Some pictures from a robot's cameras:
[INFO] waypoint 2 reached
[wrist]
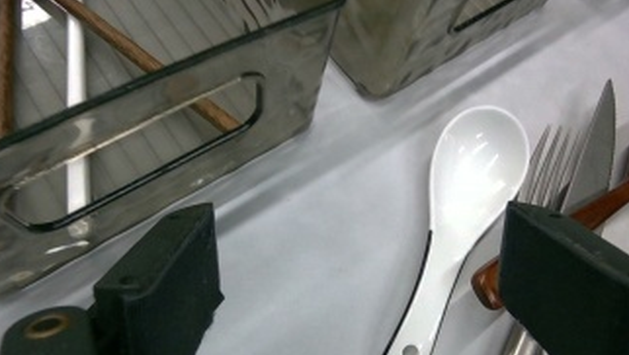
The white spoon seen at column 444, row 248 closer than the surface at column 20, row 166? nope
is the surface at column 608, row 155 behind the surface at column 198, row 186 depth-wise yep
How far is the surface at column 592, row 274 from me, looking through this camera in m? The surface at column 592, row 274 sits about 0.070 m away.
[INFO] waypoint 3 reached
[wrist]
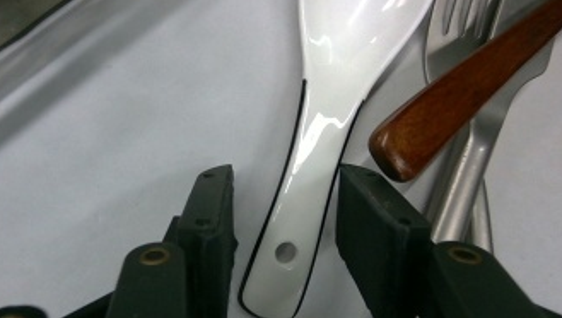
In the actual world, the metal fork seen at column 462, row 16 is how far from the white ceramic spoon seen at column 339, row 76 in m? Straight line: 0.053 m.
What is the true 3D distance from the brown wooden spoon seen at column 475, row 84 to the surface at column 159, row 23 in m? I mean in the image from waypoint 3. Straight line: 0.097 m.
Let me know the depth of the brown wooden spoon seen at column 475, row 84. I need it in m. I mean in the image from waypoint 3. I'd say 0.107 m.
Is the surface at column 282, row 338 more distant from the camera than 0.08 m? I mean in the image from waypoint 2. yep
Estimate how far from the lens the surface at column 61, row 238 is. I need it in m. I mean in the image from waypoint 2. The depth is 0.143 m.
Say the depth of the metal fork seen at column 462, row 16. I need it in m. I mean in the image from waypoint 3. The metal fork seen at column 462, row 16 sits about 0.130 m away.
